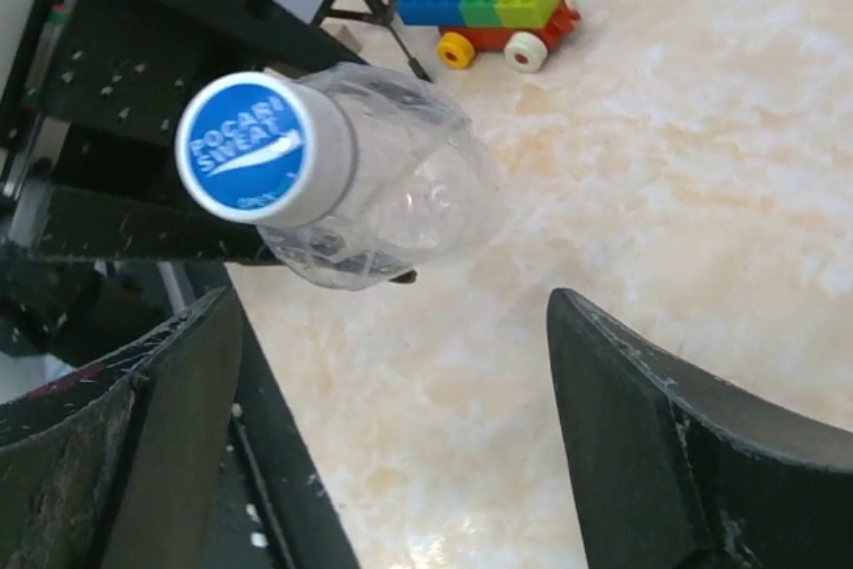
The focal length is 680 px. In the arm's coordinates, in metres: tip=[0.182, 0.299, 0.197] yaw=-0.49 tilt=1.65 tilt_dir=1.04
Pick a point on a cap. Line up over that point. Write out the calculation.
Cap: pixel (264, 137)
Spot straight below the gripper: (395, 301)
Error right in the image ≈ -0.004 m
Error up in the image ≈ 0.008 m
Image right, in the arm's axes = (cos(yaw), sin(yaw)) = (cos(-0.49), sin(-0.49)) = (0.882, -0.471)
Image up, in the arm's axes = (-sin(yaw), cos(yaw)) = (0.471, 0.882)
Move = error right * image right + error up * image up = -0.004 * (0.882, -0.471) + 0.008 * (0.471, 0.882) = (0.000, 0.009) m
New position = tip + move = (0.182, 0.299) + (0.000, 0.009) = (0.182, 0.308) m
Distance to move = sqrt(0.000^2 + 0.009^2) = 0.009 m
Lined up before moving (within 0.02 m)? 0.009 < 0.02, so yes
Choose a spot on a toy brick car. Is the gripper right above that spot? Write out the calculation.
Toy brick car: pixel (498, 13)
Spot straight below the gripper: (395, 301)
Error right in the image ≈ 0.009 m
Error up in the image ≈ 0.329 m
Image right, in the arm's axes = (cos(yaw), sin(yaw)) = (cos(-0.49), sin(-0.49)) = (0.882, -0.471)
Image up, in the arm's axes = (-sin(yaw), cos(yaw)) = (0.471, 0.882)
Move = error right * image right + error up * image up = 0.009 * (0.882, -0.471) + 0.329 * (0.471, 0.882) = (0.163, 0.286) m
New position = tip + move = (0.182, 0.299) + (0.163, 0.286) = (0.345, 0.585) m
Distance to move = sqrt(0.163^2 + 0.286^2) = 0.329 m
Lined up (within 0.02 m)? 0.329 >= 0.02, so no
